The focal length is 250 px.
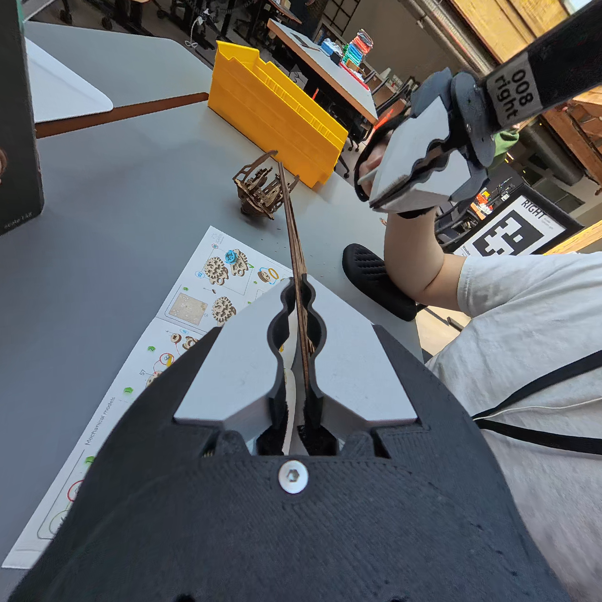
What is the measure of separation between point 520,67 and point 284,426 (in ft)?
1.09

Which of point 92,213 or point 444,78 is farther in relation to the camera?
point 92,213

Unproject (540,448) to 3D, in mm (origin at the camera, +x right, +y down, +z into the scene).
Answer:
(273, 168, 289)

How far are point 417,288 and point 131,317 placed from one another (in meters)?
0.45

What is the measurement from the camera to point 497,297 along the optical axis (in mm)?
414

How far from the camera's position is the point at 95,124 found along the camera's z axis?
31.1cm

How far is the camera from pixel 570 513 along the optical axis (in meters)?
0.25

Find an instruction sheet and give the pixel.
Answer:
(195, 309)

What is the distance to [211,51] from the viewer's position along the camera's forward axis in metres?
3.19

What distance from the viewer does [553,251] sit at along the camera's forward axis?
12.248ft

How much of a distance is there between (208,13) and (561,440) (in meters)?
4.74

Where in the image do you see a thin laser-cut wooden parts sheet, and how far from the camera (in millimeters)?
(291, 221), 157 millimeters

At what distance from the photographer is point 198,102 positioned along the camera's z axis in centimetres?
50.0

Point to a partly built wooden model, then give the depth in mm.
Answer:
(260, 192), 347 mm

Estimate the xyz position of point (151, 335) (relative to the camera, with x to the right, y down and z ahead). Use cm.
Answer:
(-11.8, 2.7, 20.0)

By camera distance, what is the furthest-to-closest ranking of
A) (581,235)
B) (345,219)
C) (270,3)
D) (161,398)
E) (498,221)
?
(270,3), (581,235), (498,221), (345,219), (161,398)

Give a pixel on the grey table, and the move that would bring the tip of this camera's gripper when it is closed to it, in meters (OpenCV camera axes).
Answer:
(114, 244), offset (-0.176, -0.039, 0.086)

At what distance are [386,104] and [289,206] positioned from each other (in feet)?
10.99

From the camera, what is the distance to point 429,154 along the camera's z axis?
0.20 metres

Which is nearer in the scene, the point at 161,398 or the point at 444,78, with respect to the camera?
the point at 161,398

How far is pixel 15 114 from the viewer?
0.15 metres
